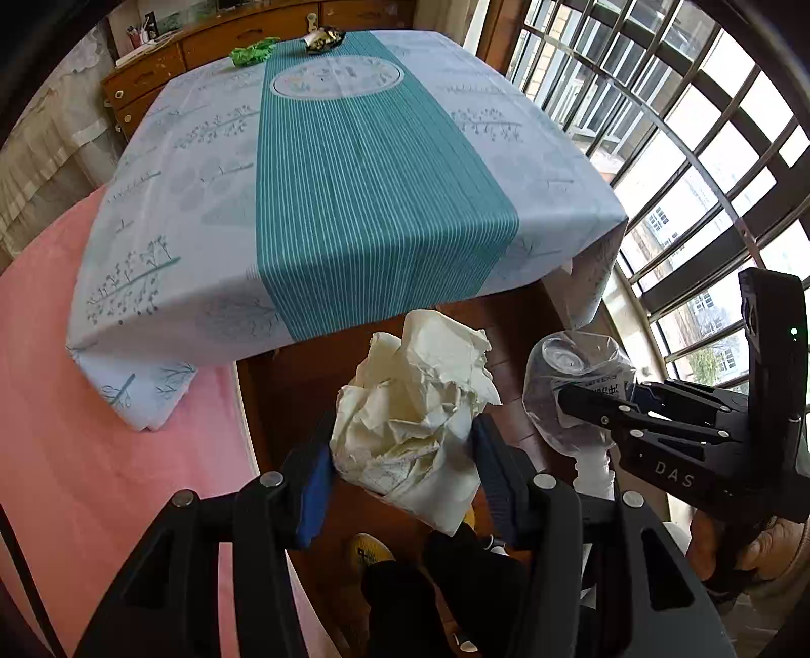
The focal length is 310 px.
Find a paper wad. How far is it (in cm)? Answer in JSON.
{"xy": [419, 399], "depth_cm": 9.8}
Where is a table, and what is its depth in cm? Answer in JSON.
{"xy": [354, 167], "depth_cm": 26.3}
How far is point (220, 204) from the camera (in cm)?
23.7
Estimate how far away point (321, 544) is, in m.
0.698
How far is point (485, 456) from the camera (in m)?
0.098
